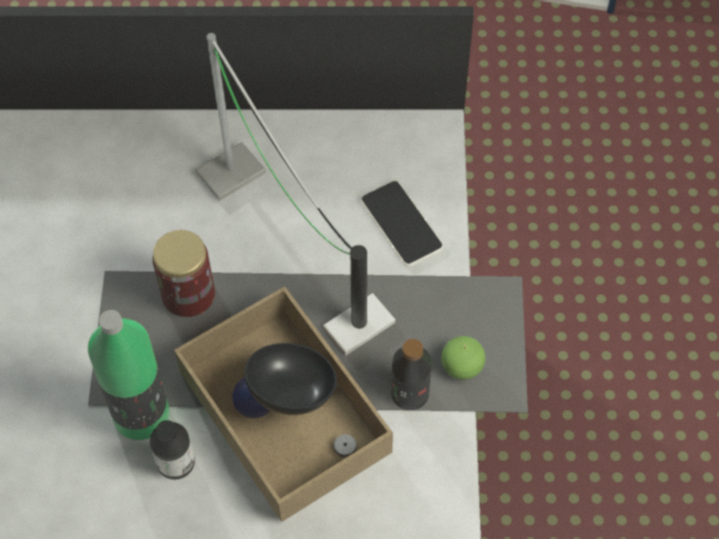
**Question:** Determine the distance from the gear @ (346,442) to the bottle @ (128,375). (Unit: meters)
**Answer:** 0.37 metres

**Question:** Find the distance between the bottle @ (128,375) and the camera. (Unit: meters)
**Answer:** 2.02 metres

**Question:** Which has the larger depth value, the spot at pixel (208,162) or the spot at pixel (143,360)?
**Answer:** The spot at pixel (208,162)

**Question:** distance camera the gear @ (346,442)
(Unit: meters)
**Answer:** 2.19 metres

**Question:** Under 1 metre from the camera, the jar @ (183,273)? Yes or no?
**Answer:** No

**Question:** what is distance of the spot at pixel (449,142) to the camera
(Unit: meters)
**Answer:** 2.49 metres

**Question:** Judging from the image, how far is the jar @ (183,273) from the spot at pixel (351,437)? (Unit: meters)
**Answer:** 0.36 metres

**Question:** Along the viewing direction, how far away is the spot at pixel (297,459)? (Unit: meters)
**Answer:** 2.19 metres

